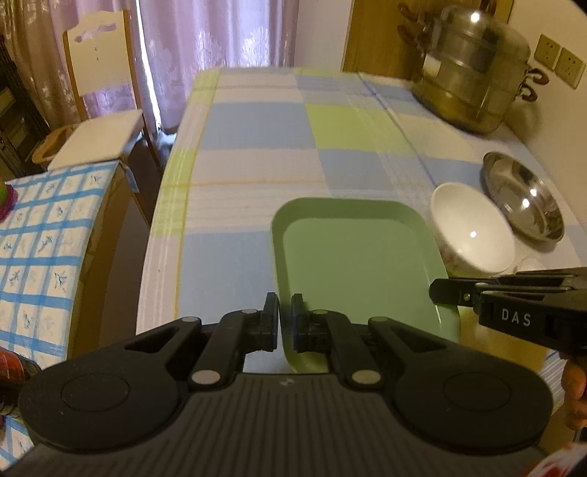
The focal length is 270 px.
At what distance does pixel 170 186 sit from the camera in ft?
1.074

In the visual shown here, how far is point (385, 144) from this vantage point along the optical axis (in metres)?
0.423

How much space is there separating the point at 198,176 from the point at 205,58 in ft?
4.267

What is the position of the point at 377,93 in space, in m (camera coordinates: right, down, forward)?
(0.210, -0.320, 0.548)

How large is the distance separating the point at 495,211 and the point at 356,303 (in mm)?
246

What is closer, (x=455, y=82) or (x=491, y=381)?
(x=491, y=381)

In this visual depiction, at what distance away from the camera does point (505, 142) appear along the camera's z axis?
506mm

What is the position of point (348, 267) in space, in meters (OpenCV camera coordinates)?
(0.045, 0.026, 0.195)

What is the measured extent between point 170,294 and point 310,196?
0.651ft

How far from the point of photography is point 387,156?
401mm

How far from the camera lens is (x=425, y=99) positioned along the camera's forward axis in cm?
51.3

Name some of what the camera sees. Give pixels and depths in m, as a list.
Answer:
- checked cloth (257, 128): 0.415 m
- green tray (352, 264): 0.197 m

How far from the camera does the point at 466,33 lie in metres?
0.334

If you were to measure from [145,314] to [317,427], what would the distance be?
0.778ft

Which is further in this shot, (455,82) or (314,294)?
(455,82)

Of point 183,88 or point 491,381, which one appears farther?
point 183,88

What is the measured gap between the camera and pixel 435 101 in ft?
1.601

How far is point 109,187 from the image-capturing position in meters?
0.717
